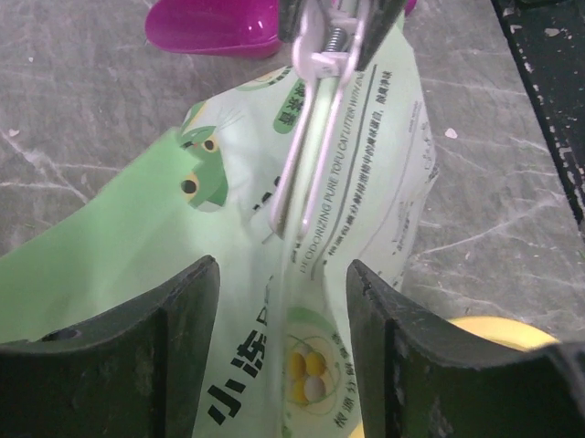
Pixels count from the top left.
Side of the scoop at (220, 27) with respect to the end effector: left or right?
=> Hmm, left.
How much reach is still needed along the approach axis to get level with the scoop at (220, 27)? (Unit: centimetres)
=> 25.0 centimetres in the pointing direction.
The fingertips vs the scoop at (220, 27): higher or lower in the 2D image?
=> The fingertips are lower in the 2D image.
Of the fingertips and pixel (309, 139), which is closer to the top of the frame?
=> Pixel (309, 139) is closer to the top edge than the fingertips.
